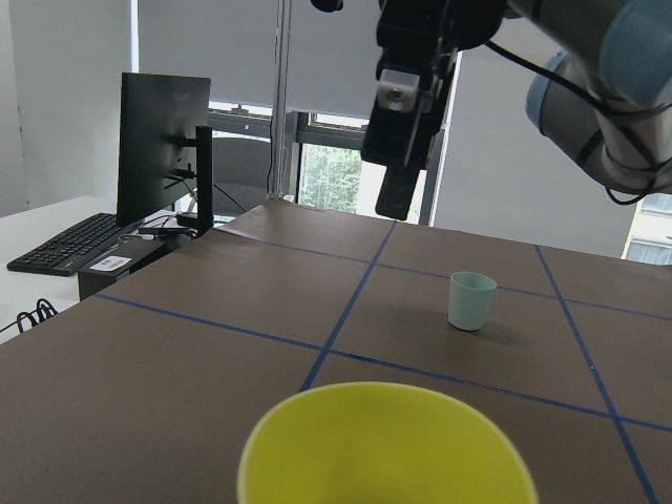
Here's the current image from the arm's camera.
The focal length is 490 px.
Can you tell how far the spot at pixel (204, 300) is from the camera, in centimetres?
~82.5 cm.
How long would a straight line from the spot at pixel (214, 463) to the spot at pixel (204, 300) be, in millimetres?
~372 mm.
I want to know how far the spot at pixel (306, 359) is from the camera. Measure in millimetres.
~693 mm.
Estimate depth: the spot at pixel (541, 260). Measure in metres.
~1.244 m.
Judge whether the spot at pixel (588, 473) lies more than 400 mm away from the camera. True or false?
True.
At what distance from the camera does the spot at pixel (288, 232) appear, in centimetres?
~121.5 cm.
